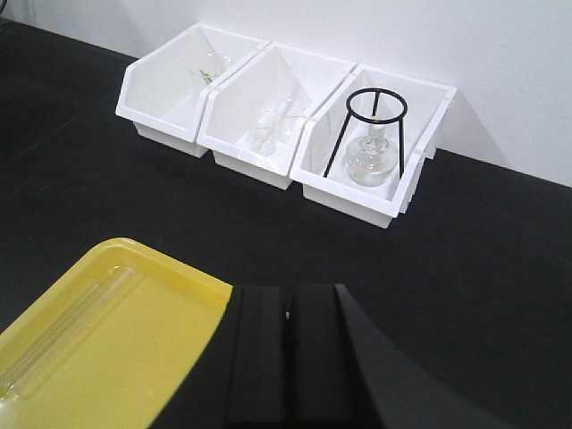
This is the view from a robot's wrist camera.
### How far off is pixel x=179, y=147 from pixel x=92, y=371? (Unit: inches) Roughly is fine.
14 in.

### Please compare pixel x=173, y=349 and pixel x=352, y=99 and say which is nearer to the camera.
Pixel x=173, y=349.

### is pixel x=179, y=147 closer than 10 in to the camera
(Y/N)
N.

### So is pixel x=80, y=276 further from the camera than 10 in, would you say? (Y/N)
Y.

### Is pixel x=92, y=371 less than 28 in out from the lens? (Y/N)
Y.

